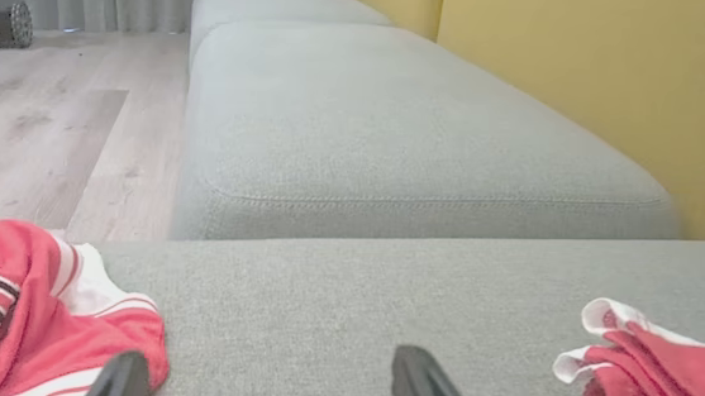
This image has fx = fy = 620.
Input: Please tell me the depth of pixel (48,377) as seen from the camera. In centimeters, please.
Output: ~26.5 cm.
Input: Is pixel (477,14) farther from the camera than pixel (157,337), or is it the other way around?
Output: Pixel (477,14).
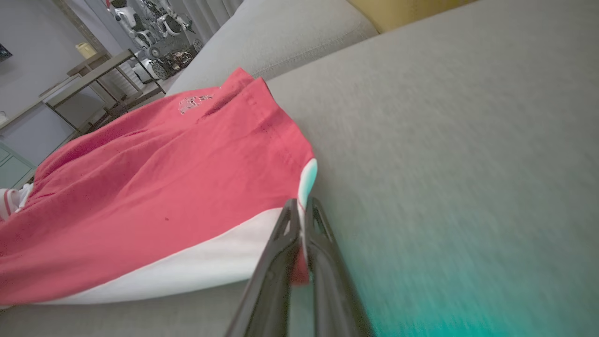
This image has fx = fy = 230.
Input: Please tell me the depth of the metal-framed table seen at (100,70) as seen from the camera. In centimeters, please.
Output: ~165.4 cm.
Input: Is pixel (169,60) farther from the camera than pixel (155,145), or is it the other way around?
Output: Pixel (169,60).
